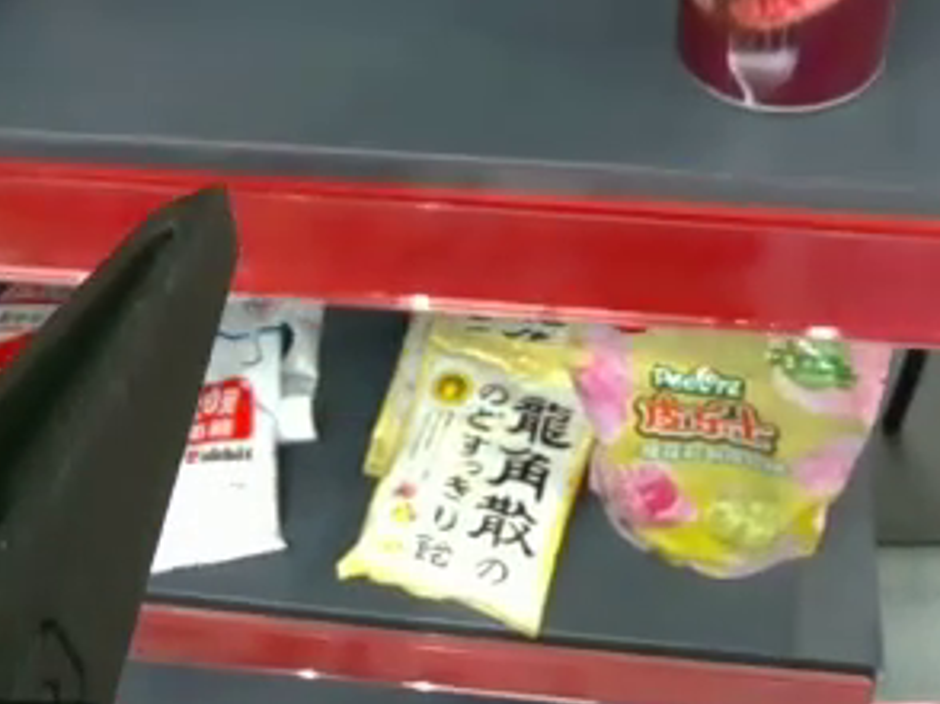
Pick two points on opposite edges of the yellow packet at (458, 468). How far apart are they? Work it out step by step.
True size ~ 12.2 cm
Endpoints: (394, 449), (572, 503)
Size in the image = sqrt((572 - 394)**2 + (503 - 449)**2) = 186 px
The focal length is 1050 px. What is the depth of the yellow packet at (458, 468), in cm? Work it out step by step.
Distance from the camera = focal length * true size / size in the image = 1050 * 12.2 / 186 = 68.9 cm
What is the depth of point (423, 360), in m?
0.737
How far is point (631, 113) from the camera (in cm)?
31.8
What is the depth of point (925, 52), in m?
0.330
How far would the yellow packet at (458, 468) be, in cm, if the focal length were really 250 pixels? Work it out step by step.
Distance from the camera = focal length * true size / size in the image = 250 * 12.2 / 186 = 16.4 cm
